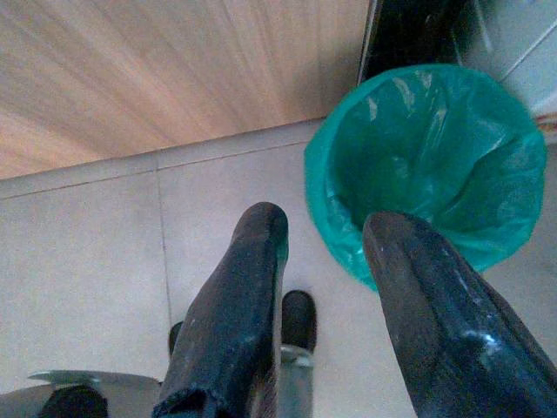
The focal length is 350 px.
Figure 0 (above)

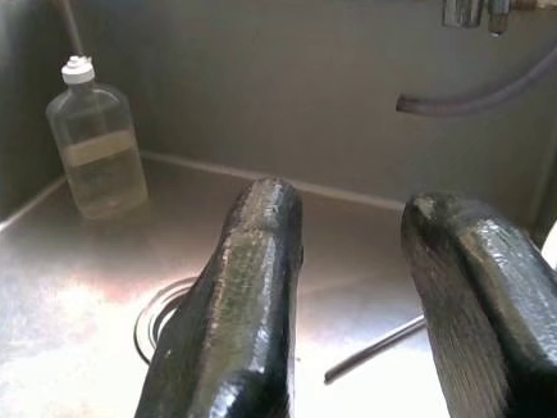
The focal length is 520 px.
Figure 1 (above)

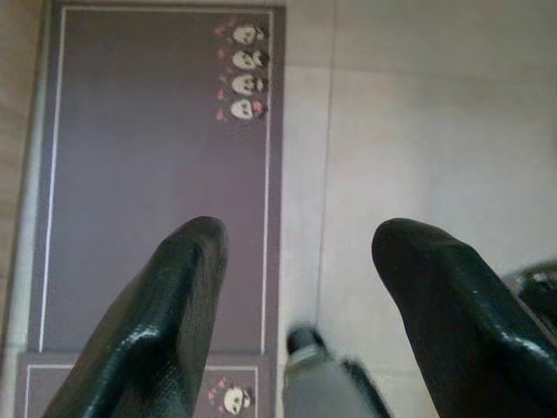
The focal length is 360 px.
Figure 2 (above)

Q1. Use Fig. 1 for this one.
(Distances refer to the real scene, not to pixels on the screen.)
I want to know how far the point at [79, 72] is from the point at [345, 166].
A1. 26.5 cm

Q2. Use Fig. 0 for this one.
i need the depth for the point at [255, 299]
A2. 6.1 cm

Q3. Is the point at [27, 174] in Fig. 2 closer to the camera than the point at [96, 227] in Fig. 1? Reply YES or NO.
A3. NO

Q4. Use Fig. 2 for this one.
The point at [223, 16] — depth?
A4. 68.7 cm

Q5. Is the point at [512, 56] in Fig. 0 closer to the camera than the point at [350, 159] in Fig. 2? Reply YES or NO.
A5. YES

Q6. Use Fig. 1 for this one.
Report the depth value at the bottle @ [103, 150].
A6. 50.9 cm

